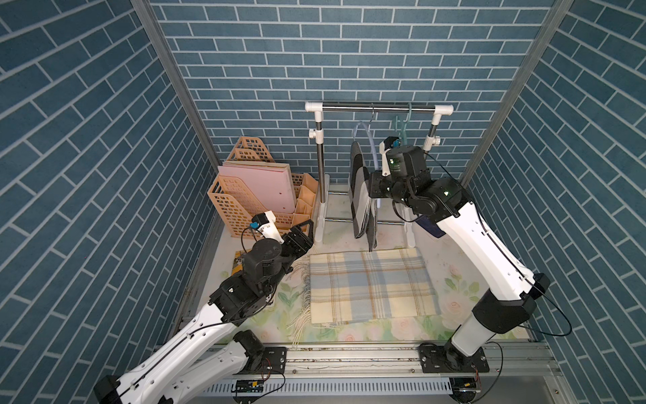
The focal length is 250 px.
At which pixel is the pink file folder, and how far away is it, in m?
(273, 190), 0.923 m
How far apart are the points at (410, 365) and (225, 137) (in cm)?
108.6
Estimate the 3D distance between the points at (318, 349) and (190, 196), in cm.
73.1
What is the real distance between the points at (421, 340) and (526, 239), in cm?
50.2
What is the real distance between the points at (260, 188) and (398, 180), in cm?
57.5
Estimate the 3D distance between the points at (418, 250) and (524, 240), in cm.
35.9
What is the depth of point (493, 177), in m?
1.04
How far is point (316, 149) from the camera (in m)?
0.87
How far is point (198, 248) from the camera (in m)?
1.03
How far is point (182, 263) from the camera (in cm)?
91.6
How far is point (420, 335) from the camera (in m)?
0.80
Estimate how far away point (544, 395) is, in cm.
71.9
